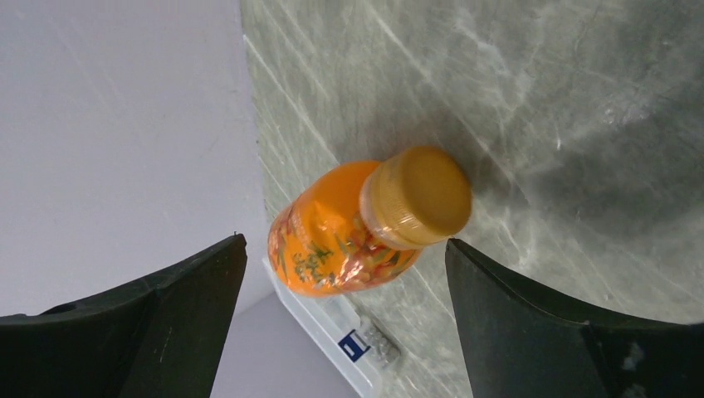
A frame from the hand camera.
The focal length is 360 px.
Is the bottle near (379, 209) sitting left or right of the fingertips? right
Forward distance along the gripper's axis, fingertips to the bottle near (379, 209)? 0.2 inches
